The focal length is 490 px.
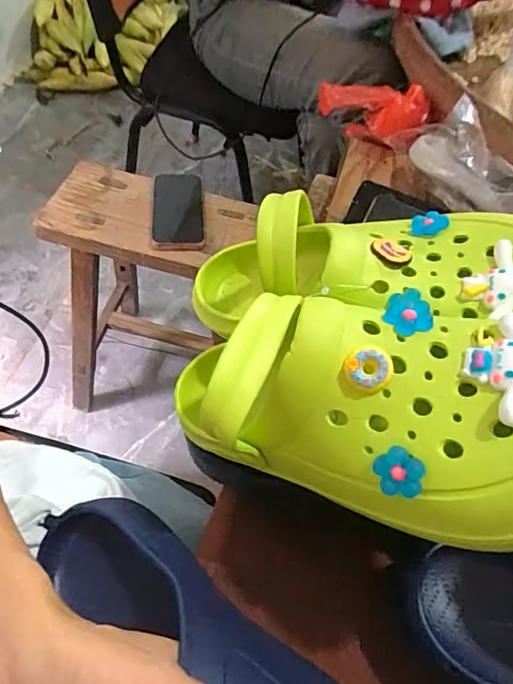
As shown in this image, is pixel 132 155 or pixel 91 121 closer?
pixel 132 155

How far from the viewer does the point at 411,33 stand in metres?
0.785

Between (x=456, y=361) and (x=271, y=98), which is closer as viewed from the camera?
(x=456, y=361)

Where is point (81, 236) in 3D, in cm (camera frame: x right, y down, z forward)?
(-26.5, -15.9, 74.4)

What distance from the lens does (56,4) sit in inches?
84.11

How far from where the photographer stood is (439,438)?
0.233 metres

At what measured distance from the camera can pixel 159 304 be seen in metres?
1.375

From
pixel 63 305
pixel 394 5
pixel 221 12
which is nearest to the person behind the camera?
pixel 394 5

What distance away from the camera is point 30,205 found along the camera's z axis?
165.2 centimetres

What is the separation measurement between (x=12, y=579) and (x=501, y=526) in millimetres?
233

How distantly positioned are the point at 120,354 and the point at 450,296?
1.030 m

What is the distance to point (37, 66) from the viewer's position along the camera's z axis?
203.7 cm

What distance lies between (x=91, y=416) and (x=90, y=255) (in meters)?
0.487

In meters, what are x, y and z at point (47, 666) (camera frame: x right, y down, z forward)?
(-0.089, 0.138, 0.209)

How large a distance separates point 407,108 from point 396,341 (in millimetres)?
480

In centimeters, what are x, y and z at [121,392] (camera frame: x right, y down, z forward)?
(-31.8, 11.9, 115.3)

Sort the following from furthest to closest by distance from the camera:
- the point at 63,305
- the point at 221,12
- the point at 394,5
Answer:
the point at 63,305 > the point at 221,12 > the point at 394,5

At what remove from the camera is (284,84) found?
99.3 cm

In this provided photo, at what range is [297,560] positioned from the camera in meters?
0.408

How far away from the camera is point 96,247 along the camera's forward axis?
0.752 m

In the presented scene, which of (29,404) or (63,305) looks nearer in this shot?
(29,404)

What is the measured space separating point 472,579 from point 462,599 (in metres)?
0.015

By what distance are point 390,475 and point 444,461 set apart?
0.084 feet
